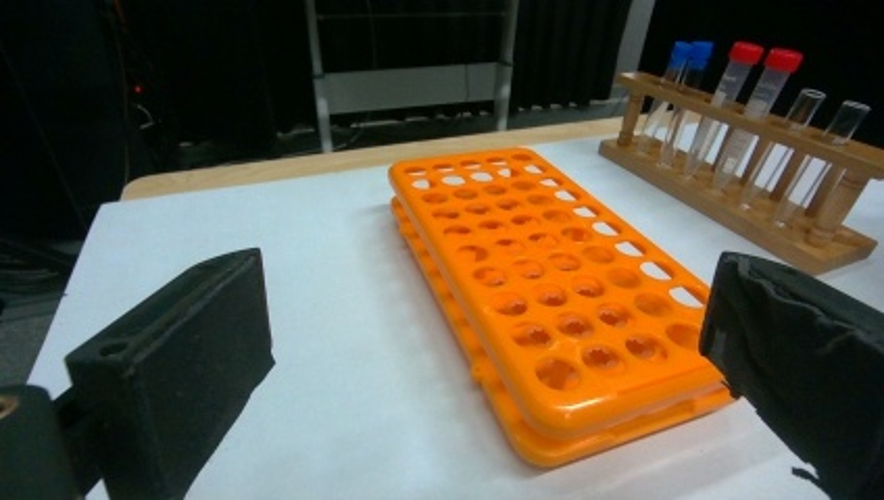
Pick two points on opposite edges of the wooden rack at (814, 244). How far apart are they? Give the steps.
Physical size ≈ 21.3 cm
Opposite edges: (618, 138), (848, 212)
Size in pixels = √((848 − 618)² + (212 − 138)²) = 242 px
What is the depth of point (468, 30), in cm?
206.3
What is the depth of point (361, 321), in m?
0.276
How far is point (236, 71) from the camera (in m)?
1.540
